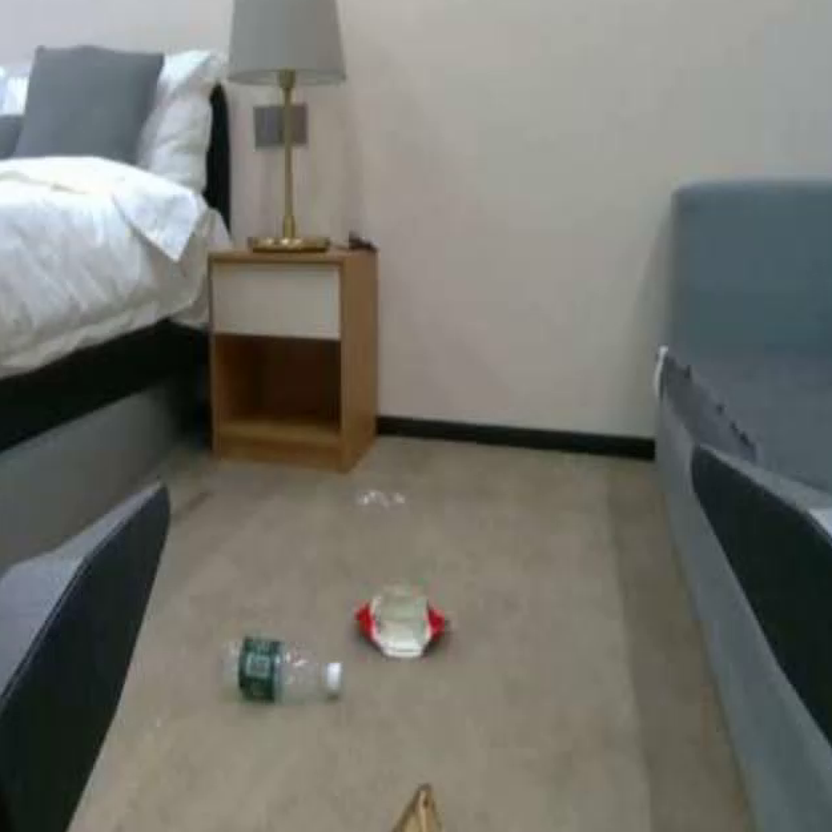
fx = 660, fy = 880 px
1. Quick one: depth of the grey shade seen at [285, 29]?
5.3 ft
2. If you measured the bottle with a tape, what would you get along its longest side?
0.6 ft
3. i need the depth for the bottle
3.1 ft
